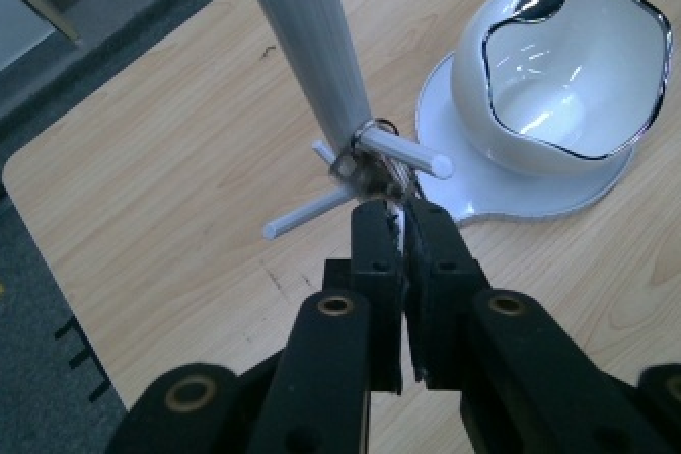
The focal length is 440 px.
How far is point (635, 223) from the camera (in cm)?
32.0
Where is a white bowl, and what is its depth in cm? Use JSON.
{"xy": [560, 65], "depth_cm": 34.2}
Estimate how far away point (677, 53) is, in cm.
35.8
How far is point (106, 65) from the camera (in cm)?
124.5
